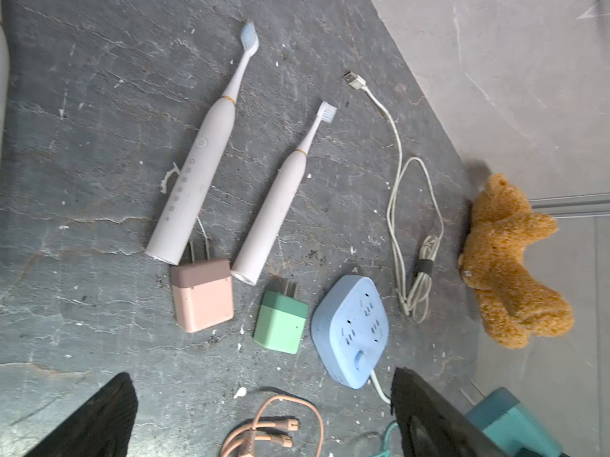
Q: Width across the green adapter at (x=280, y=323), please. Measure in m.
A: 0.045 metres
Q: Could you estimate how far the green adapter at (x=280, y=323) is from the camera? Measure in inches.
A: 10.0 inches
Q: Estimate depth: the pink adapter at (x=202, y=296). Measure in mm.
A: 209 millimetres
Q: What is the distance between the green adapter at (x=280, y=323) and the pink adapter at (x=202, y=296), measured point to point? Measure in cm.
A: 8.1 centimetres
